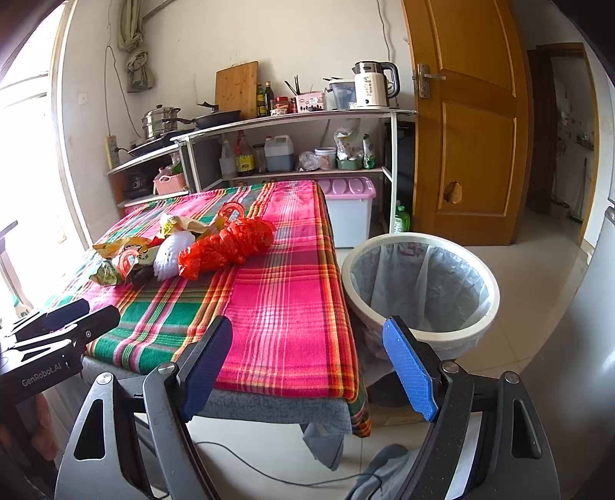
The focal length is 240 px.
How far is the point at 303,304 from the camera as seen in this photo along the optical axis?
223mm

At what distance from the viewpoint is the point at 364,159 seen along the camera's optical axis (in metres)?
1.223

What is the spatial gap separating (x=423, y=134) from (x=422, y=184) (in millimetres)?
257

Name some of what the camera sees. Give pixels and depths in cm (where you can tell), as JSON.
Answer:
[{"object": "wooden door", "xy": [469, 115], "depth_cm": 79.9}, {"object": "white bin", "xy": [421, 285], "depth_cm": 42.3}, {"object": "pink-lidded storage box", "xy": [352, 215], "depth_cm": 114.6}, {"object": "cable", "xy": [280, 480]}, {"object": "red bag", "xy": [227, 246], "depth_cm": 27.0}]

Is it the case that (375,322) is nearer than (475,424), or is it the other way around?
(375,322)

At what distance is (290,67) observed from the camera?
1.098 meters

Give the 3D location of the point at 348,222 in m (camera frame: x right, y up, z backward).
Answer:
(0.213, 0.182, -1.173)

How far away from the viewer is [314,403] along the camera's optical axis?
146 mm

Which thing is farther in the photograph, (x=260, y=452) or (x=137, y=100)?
(x=137, y=100)

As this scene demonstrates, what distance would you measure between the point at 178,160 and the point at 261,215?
41.59 inches

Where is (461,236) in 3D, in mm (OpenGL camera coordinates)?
(900, 130, -1157)

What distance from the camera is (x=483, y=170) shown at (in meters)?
0.937

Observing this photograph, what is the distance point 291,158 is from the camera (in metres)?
1.295

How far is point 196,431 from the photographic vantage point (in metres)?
0.507

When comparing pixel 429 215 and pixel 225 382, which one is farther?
pixel 429 215

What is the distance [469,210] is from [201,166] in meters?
1.515

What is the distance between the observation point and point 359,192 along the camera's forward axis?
110.7 centimetres

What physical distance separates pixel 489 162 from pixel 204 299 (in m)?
1.401
